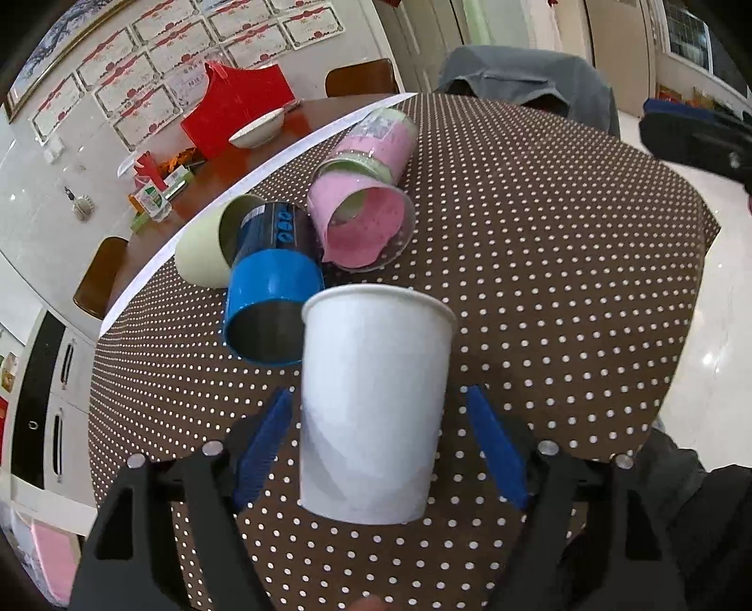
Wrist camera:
Input: If the white paper cup near (374, 409) were picked up and set down right beside the pale green cup near (202, 256), would it have moved mostly toward the camera or away from the camera?
(a) toward the camera (b) away from the camera
Output: b
Input: Which way would a fan aimed from the pale green cup near (202, 256) at the pink cup near (362, 226) push the air, right or left as seen by the camera?
(a) right (b) left
Output: a
Input: If the white paper cup near (374, 409) is dragged toward the pale green cup near (202, 256), which side of the white paper cup near (374, 409) trails, left or right?
(a) left (b) right
Output: b
Input: Suppose a radar at the camera lens pinged once. Would the echo off the white paper cup near (374, 409) arrive after the echo off the pale green cup near (202, 256)?
(a) yes (b) no
Output: b
